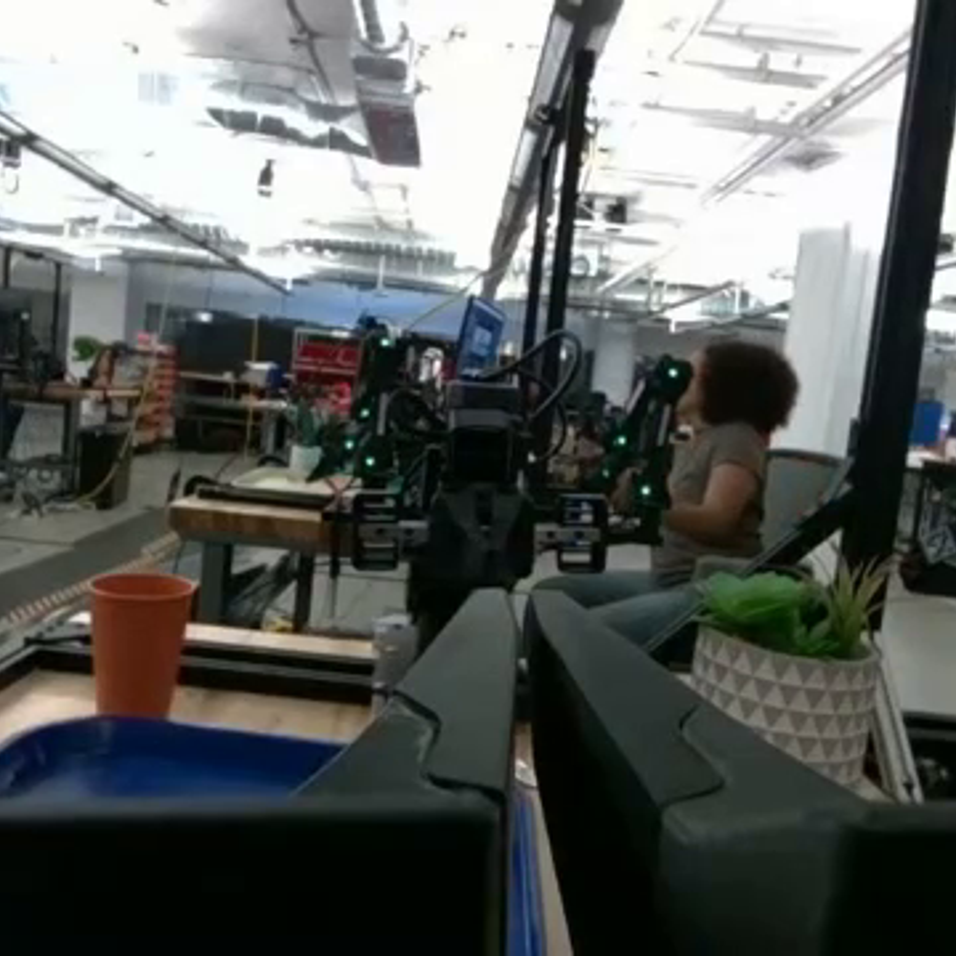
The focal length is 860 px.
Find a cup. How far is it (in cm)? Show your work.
Pixel: (142, 601)
Opposite edges: (94, 645), (181, 645)
Apparent span = 181 - 94 = 87 px
Physical span: about 6.3 cm
Depth = focal length * physical span / apparent span = 860 * 6.3 / 87 = 62.3 cm
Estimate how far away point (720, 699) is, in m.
0.623
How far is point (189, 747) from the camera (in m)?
0.605
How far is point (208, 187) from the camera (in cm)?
531.7
